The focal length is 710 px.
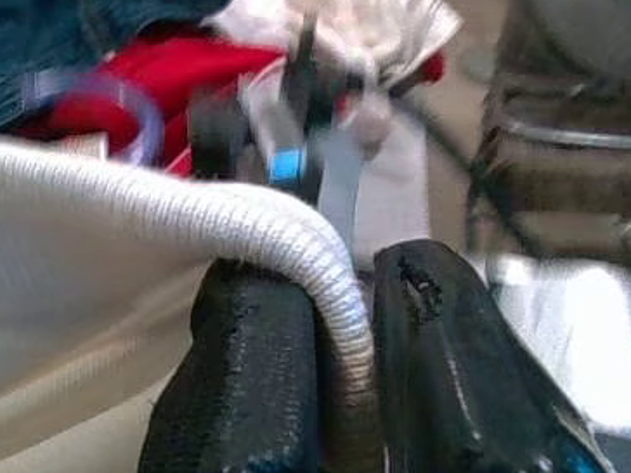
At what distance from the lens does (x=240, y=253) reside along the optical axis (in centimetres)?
7.9

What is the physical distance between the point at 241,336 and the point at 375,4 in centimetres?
65.0

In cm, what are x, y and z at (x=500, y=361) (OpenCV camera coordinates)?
(1.7, 1.2, 6.7)

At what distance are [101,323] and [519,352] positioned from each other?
0.194 ft

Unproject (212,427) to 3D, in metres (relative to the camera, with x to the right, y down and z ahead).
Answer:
(-0.009, 0.016, 0.061)

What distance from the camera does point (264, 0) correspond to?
0.583 meters

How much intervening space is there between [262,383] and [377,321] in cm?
2.0

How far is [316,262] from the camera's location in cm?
7.7

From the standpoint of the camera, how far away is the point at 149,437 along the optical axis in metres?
0.066

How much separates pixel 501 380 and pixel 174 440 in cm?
3.0

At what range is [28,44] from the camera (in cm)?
48.7

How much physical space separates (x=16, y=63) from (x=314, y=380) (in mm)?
487

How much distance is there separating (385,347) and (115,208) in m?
0.035

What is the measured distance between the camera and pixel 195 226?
0.081 metres

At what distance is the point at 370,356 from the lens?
7.7 cm

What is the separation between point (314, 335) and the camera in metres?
0.075

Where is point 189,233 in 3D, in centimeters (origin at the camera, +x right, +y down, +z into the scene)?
(-1.5, 0.0, 8.1)

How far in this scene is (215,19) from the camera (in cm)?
51.5
